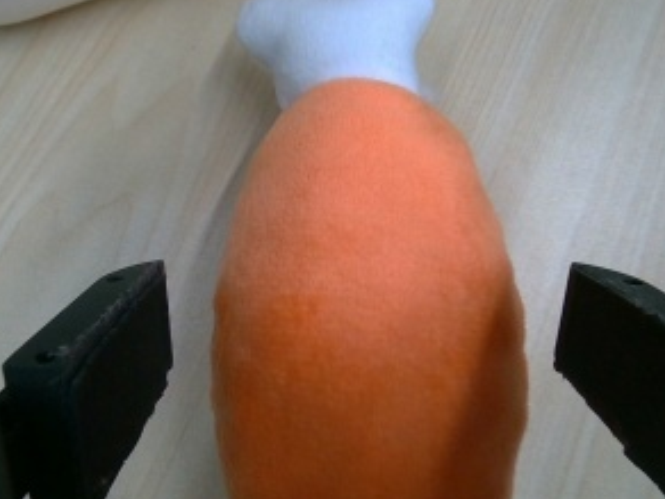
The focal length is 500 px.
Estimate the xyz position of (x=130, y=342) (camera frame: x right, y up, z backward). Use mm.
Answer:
(-33, -15, -79)

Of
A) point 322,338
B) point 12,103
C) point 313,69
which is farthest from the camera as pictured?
point 12,103

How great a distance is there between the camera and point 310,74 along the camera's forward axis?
131 mm

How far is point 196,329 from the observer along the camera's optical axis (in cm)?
14.5

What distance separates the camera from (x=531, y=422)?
0.475ft

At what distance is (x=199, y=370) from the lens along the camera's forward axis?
144mm

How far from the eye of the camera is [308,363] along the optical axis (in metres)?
0.093

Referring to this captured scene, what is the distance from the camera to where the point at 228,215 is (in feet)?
0.497

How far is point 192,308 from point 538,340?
104mm

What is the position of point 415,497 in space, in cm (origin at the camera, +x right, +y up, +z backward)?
(1.6, -4.7, -9.2)

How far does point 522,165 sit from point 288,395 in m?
0.109

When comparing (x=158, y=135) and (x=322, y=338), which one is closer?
(x=322, y=338)

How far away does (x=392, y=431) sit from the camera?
92 mm

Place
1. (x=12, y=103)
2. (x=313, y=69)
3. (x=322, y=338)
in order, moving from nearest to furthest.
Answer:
(x=322, y=338) → (x=313, y=69) → (x=12, y=103)

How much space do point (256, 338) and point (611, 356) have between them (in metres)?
0.063

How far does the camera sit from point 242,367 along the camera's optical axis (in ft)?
0.318

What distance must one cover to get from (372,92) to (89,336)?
8.1cm

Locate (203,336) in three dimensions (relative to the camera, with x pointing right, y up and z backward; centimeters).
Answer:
(-3.8, -2.6, -14.5)

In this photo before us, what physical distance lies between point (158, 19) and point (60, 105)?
0.042 metres

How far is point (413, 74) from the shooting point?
13.8 cm

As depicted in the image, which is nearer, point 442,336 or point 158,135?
point 442,336
